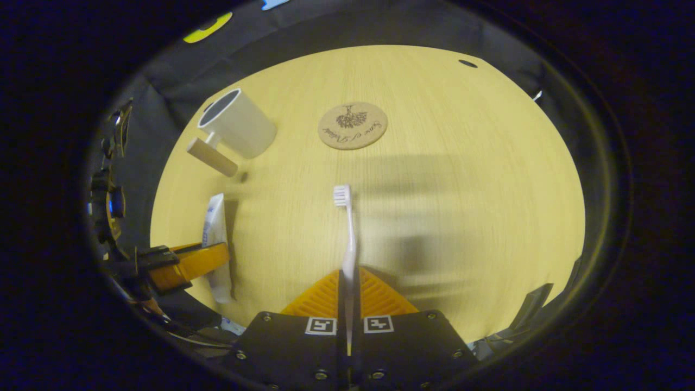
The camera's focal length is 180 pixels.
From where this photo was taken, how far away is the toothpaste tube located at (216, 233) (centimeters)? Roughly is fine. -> Its depth is about 16 cm.
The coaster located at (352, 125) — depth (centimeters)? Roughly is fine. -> Looks like 19 cm.
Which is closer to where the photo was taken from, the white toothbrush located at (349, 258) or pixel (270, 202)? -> The white toothbrush located at (349, 258), by the look of it.
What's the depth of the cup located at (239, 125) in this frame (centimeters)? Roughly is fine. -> About 15 cm.
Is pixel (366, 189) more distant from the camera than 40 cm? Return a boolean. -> false
